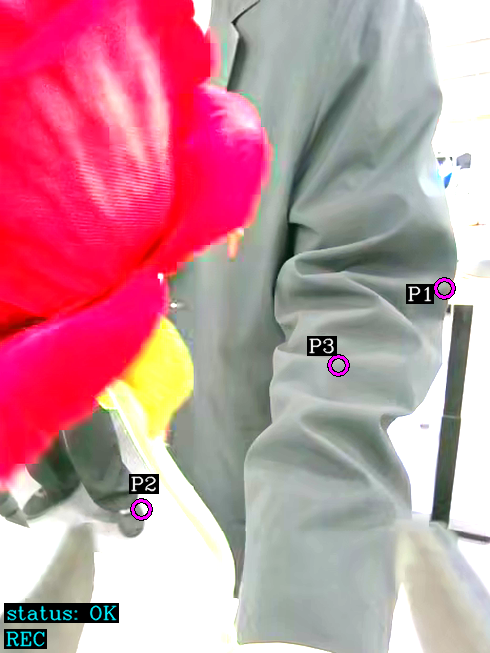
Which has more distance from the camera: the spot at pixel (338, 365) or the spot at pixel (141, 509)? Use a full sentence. Seen from the camera, of the spot at pixel (141, 509) and the spot at pixel (338, 365) the further one is the spot at pixel (141, 509).
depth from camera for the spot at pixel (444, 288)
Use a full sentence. The spot at pixel (444, 288) has a depth from the camera of 0.333 m.
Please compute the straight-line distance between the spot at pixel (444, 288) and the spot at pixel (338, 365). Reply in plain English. Straight-line distance, the spot at pixel (444, 288) to the spot at pixel (338, 365): 0.112 m.
